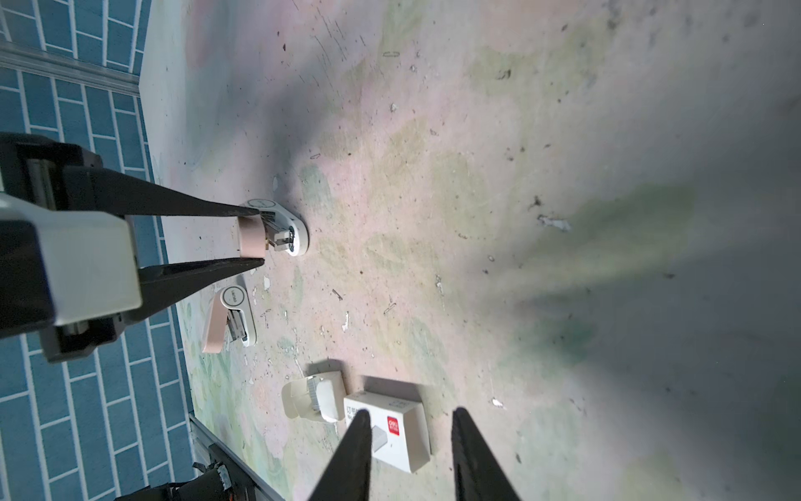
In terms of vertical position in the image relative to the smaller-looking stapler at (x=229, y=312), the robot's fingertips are further down.
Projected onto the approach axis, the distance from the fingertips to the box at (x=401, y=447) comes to 3.0 centimetres.
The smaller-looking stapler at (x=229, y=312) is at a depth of 31.2 centimetres.
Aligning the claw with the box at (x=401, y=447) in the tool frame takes 0.1 centimetres left and 6.1 centimetres down.
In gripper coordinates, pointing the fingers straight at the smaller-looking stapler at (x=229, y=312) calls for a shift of 19.4 centimetres left and 9.9 centimetres down.
